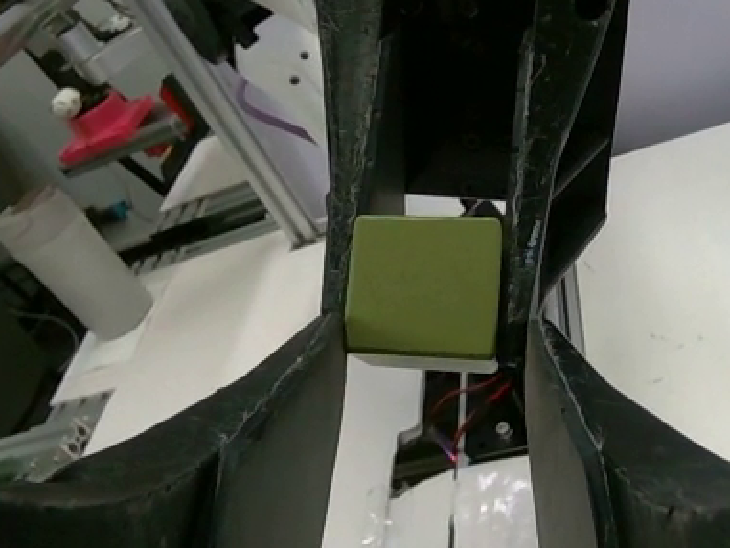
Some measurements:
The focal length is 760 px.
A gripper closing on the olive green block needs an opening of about 30 millimeters.
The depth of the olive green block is 152 millimeters.
